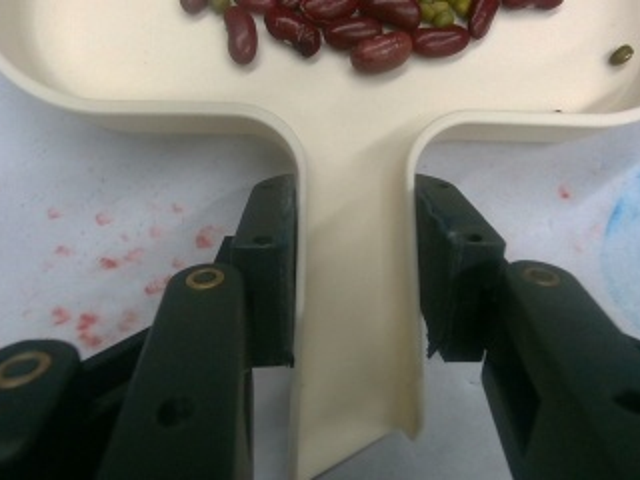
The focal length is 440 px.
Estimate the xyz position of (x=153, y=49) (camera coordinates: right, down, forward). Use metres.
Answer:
(-0.040, -0.046, 0.106)

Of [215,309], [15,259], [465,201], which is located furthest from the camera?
[15,259]

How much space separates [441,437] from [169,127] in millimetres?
101

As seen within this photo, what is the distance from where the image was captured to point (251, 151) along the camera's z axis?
0.109m

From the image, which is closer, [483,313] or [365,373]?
[483,313]

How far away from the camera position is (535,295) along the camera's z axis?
6.6 centimetres

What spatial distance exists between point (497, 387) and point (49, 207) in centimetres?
11.3

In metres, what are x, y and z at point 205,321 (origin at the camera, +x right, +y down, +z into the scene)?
(-0.016, 0.011, 0.061)

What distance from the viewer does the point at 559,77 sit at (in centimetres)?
11.0

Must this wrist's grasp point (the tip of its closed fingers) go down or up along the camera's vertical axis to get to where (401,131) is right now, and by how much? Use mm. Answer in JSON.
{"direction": "up", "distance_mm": 22}

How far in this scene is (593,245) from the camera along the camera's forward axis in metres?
0.117

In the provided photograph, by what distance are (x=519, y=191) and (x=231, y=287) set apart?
8.7cm

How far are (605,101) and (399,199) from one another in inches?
2.39

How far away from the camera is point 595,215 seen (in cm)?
11.8

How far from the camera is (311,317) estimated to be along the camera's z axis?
100 millimetres

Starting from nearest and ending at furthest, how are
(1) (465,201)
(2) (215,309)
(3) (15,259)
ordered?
(2) (215,309) → (1) (465,201) → (3) (15,259)

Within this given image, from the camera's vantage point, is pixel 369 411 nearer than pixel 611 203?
Yes

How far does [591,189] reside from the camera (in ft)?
0.391

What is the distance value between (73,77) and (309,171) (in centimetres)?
6.1

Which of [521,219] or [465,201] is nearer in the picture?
[465,201]

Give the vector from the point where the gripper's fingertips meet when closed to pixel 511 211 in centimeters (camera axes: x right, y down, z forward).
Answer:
(4.5, -0.3, 1.0)

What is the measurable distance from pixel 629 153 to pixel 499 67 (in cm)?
4.7

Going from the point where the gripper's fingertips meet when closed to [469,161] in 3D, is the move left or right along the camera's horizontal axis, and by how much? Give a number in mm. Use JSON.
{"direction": "right", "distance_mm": 32}

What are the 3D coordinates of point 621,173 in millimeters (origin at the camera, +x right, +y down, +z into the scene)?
(85, -19, 120)

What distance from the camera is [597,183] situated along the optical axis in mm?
119

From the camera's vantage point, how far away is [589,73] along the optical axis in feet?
0.363

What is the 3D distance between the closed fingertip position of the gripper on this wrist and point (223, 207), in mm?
33
